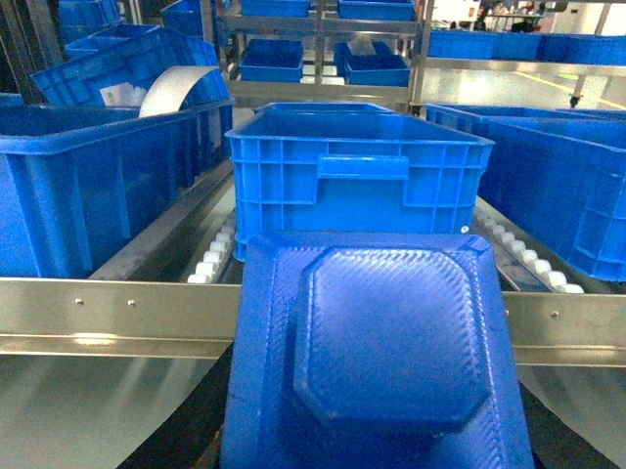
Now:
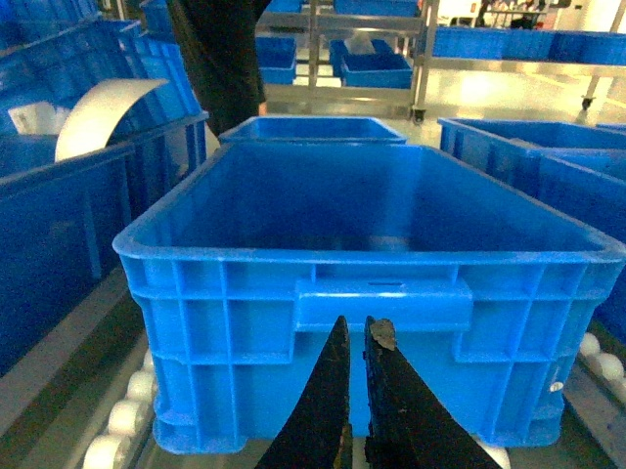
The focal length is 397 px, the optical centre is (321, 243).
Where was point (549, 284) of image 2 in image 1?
[451, 160]
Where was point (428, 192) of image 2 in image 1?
hidden
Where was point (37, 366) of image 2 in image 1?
[157, 232]
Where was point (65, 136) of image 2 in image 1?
[148, 103]
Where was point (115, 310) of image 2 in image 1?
[193, 212]
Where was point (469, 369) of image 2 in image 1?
[412, 213]
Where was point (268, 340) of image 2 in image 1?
[302, 190]
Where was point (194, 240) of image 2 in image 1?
hidden
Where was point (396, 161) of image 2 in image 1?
[384, 126]
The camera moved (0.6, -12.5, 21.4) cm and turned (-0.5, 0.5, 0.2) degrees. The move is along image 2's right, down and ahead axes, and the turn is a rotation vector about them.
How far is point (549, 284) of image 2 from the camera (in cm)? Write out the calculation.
Same point in image 1: (451, 160)
Lens distortion: small
Corrected for the turn = (451, 160) rotated by (0.5, -0.5, -0.2) degrees = (447, 156)
Parallax in y = 156 - 284 = -128 px
Pixels from centre = 156 - 243 = -87 px
Depth = (focal length · move down - pixels from centre · move ahead) / parallax = (397 · (-12.5) - (-87) · 21.4) / (-128) = (-4962.5 - (-1861.8)) / (-128) = -3100.7 / (-128) = 24.2 cm
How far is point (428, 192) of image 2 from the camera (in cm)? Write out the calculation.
Same point in image 1: hidden, so can't triangulate
Depth ≈ 57.8 cm
